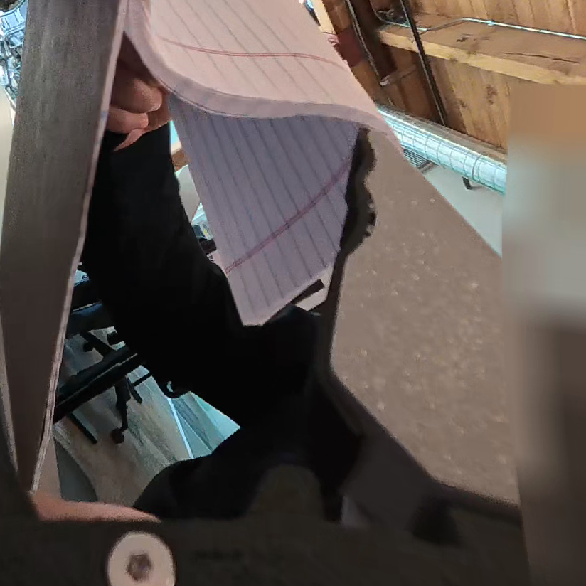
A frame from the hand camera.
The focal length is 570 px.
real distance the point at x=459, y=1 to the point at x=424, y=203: 190.6 inches.
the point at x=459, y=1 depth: 168.3 inches.
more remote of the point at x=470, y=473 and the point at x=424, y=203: The point at x=424, y=203.
